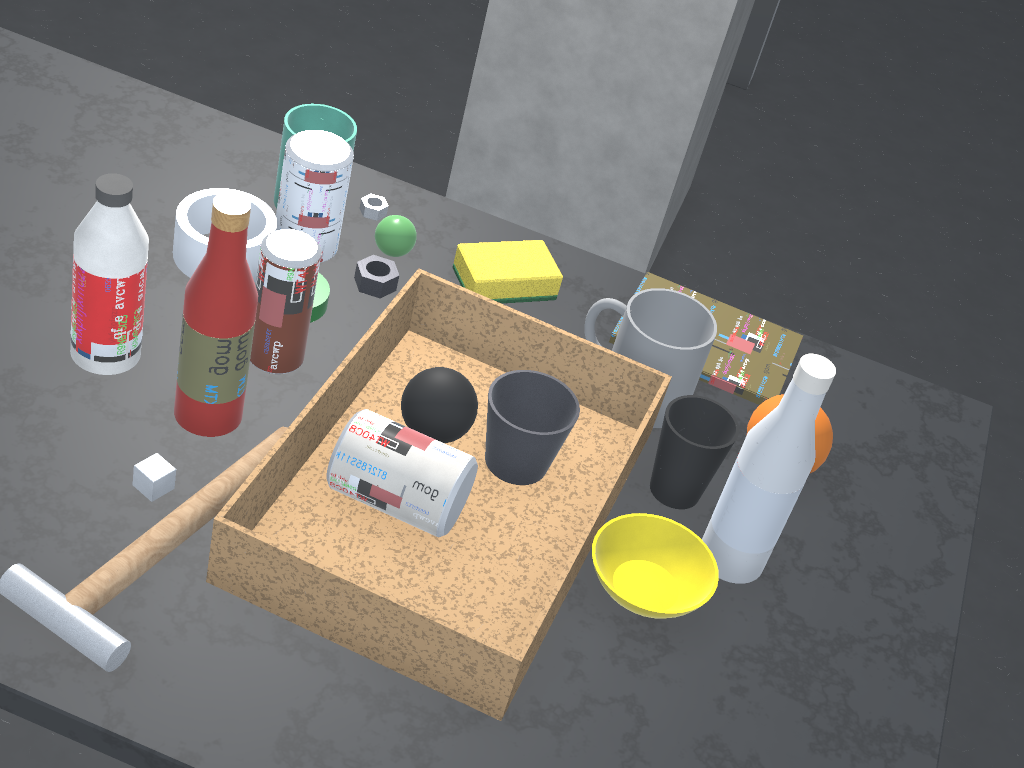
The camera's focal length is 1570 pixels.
Give an estimate of the distance between the can at (x=401, y=472) and the sponge at (x=508, y=270). Round it.

~0.4m

Am I right that the spot at pixel (x=954, y=550) is closer to the camera than the hammer at (x=123, y=569), or not? Answer yes or no.

no

Depth reading at the bottle at (x=768, y=476)? Round it.

~1.3m

Please tell me whether the can at (x=401, y=472) or the sponge at (x=508, y=270) is farther from the camera.

the sponge

If I'm looking through this camera, how far away is the spot at pixel (x=100, y=638)? Round it.

~1.2m

